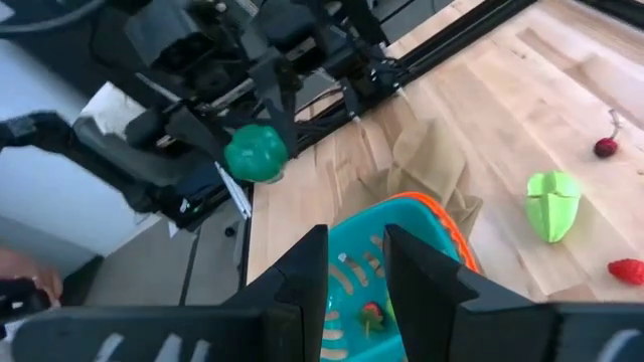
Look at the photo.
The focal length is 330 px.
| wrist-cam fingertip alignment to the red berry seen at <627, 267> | Right: 260 mm and down: 120 mm |
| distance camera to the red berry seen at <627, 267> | 293 mm |
